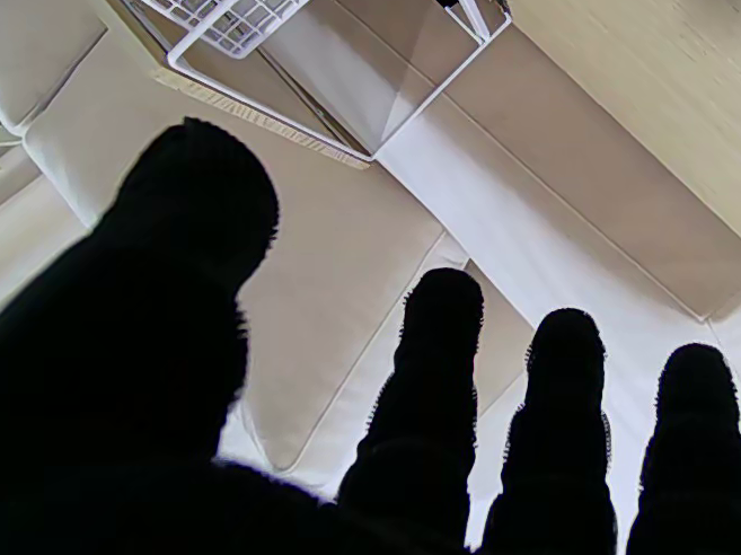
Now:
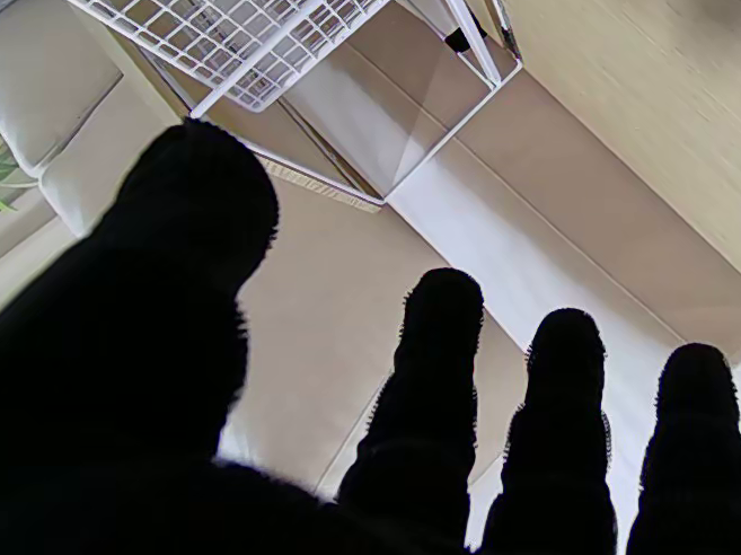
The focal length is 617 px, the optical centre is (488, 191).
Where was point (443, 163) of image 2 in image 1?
[432, 119]
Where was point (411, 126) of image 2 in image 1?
[398, 82]
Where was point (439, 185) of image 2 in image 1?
[427, 142]
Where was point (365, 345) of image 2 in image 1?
[356, 301]
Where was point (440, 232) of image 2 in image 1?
[429, 190]
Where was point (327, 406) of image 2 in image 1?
[317, 361]
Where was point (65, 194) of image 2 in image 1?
[49, 152]
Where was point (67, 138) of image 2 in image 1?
[49, 95]
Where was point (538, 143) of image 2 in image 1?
[528, 99]
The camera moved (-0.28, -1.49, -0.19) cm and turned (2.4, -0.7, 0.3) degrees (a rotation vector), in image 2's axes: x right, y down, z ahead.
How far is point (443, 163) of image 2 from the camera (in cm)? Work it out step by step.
In image 1: (432, 119)
Lens distortion: small
Corrected for the turn = (432, 119) rotated by (-2.4, 0.7, -0.3) degrees = (439, 145)
Disparity in y = 145 - 163 = -18 px
Pixels from centre = 145 - 191 = -46 px
Depth = (focal length * move down - pixels from centre * move ahead) / disparity = (617 * (-1.49) - (-46) * (-0.19)) / (-18) = (-919.33 - 8.74) / (-18) = -928.07 / (-18) = 51.6 cm
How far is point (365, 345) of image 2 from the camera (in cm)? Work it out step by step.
In image 1: (356, 301)
Lens distortion: small
Corrected for the turn = (356, 301) rotated by (-2.4, 0.7, -0.3) degrees = (363, 328)
Disparity in y = 328 - 345 = -17 px
Pixels from centre = 328 - 191 = 137 px
Depth = (focal length * move down - pixels from centre * move ahead) / disparity = (617 * (-1.49) - 137 * (-0.19)) / (-17) = (-919.33 - (-26.03)) / (-17) = -893.3 / (-17) = 52.5 cm
